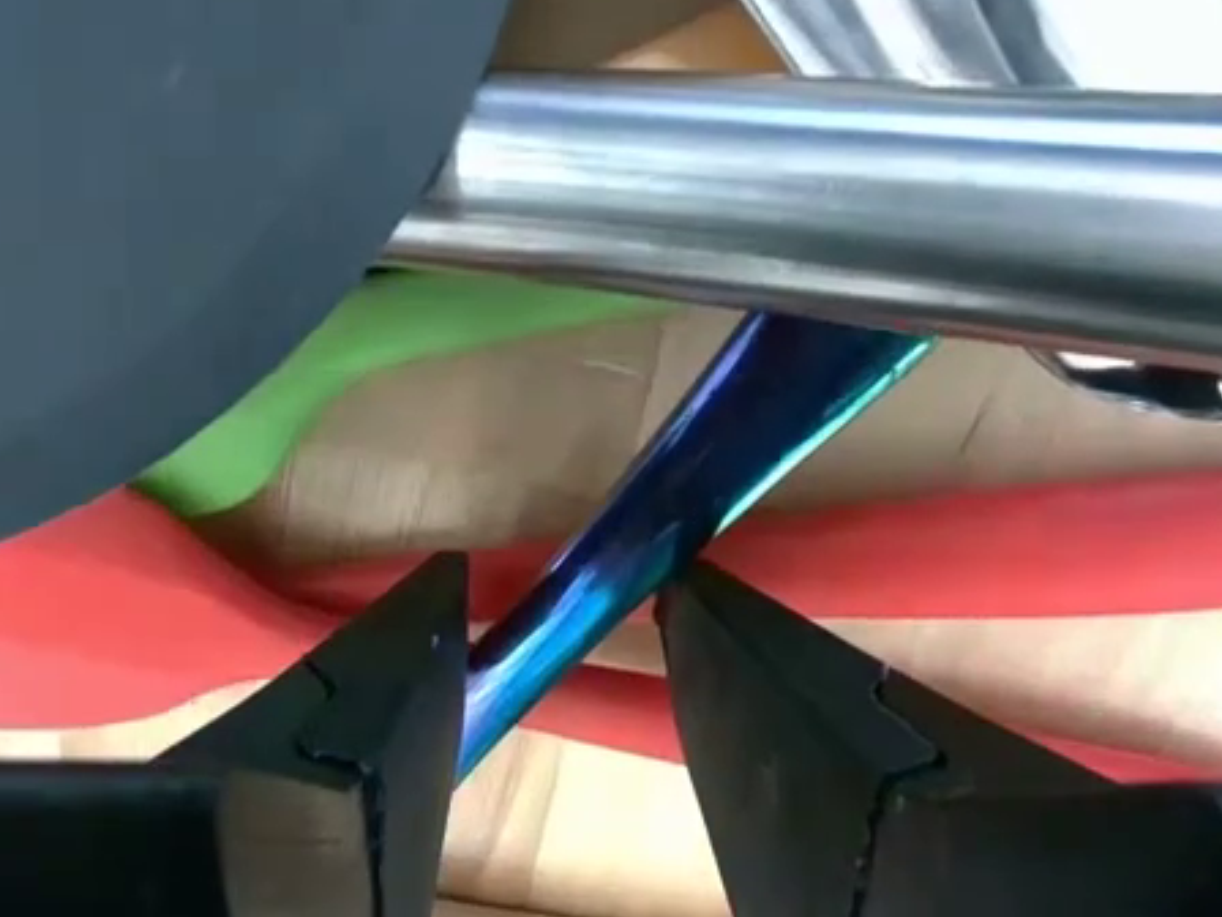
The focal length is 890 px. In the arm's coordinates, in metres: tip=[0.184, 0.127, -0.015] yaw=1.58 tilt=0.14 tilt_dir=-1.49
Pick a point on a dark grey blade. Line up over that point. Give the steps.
Dark grey blade: pixel (12, 211)
Spot straight below the gripper: (564, 591)
Error right in the image ~ -0.036 m
Error up in the image ~ 0.049 m
Image right, in the arm's axes = (cos(yaw), sin(yaw)) = (cos(1.58), sin(1.58)) = (-0.009, 1.000)
Image up, in the arm's axes = (-sin(yaw), cos(yaw)) = (-1.000, -0.009)
Move = error right * image right + error up * image up = -0.036 * (-0.009, 1.000) + 0.049 * (-1.000, -0.009) = (-0.049, -0.036) m
New position = tip + move = (0.184, 0.127) + (-0.049, -0.036) = (0.135, 0.091) m
Length of the move = sqrt((-0.049)**2 + (-0.036)**2) = 0.061 m
Already lined up (within 0.02 m)? 0.061 >= 0.02, so no
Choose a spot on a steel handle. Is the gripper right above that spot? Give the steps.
Steel handle: pixel (912, 170)
Spot straight below the gripper: (564, 591)
Error right in the image ~ 0.023 m
Error up in the image ~ 0.053 m
Image right, in the arm's axes = (cos(yaw), sin(yaw)) = (cos(1.58), sin(1.58)) = (-0.009, 1.000)
Image up, in the arm's axes = (-sin(yaw), cos(yaw)) = (-1.000, -0.009)
Move = error right * image right + error up * image up = 0.023 * (-0.009, 1.000) + 0.053 * (-1.000, -0.009) = (-0.053, 0.023) m
New position = tip + move = (0.184, 0.127) + (-0.053, 0.023) = (0.131, 0.150) m
Length of the move = sqrt((-0.053)**2 + 0.023**2) = 0.058 m
Lined up (within 0.02 m)? 0.058 >= 0.02, so no
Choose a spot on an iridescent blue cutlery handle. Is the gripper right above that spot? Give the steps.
Iridescent blue cutlery handle: pixel (694, 484)
Spot straight below the gripper: (564, 591)
Error right in the image ~ 0.014 m
Error up in the image ~ 0.020 m
Image right, in the arm's axes = (cos(yaw), sin(yaw)) = (cos(1.58), sin(1.58)) = (-0.009, 1.000)
Image up, in the arm's axes = (-sin(yaw), cos(yaw)) = (-1.000, -0.009)
Move = error right * image right + error up * image up = 0.014 * (-0.009, 1.000) + 0.020 * (-1.000, -0.009) = (-0.020, 0.014) m
New position = tip + move = (0.184, 0.127) + (-0.020, 0.014) = (0.164, 0.141) m
Length of the move = sqrt((-0.020)**2 + 0.014**2) = 0.024 m
Lined up (within 0.02 m)? 0.024 >= 0.02, so no
